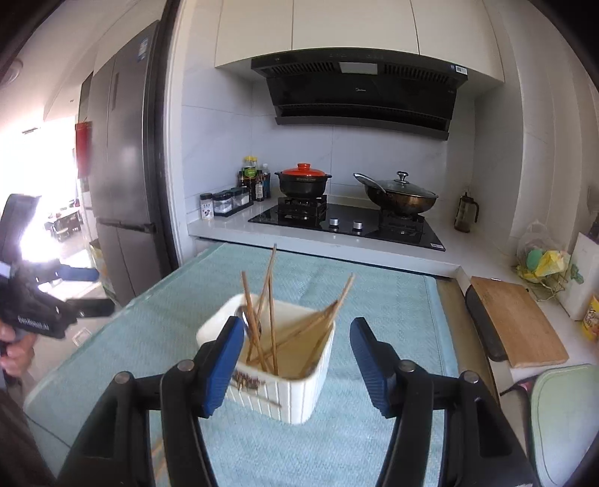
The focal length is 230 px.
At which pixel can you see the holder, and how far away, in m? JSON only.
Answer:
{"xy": [310, 390], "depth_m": 0.231}

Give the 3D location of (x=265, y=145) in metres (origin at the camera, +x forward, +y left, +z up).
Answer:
(1.209, 0.175, 0.654)

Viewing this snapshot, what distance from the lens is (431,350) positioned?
15.18 inches

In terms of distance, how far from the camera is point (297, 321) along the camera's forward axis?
1.087 ft

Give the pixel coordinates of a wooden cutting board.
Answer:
(520, 321)

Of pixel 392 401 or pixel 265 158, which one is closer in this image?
pixel 392 401

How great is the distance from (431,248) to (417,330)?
37.2cm

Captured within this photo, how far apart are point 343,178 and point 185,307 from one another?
100.4cm

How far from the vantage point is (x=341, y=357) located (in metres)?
0.391

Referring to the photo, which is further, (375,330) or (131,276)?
(131,276)

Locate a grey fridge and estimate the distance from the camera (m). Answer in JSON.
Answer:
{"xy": [124, 168], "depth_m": 0.829}

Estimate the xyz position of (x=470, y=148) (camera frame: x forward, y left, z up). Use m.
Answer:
(0.839, -0.916, 0.579)

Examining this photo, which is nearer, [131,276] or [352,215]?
[352,215]

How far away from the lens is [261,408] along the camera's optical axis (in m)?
0.272

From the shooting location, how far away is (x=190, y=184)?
2.800 feet

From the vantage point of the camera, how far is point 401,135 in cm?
96.0

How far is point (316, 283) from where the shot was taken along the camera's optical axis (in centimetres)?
62.0

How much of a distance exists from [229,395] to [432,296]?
55.0cm

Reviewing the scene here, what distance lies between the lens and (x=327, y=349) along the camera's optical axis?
0.874 ft

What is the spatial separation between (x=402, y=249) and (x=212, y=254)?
634mm
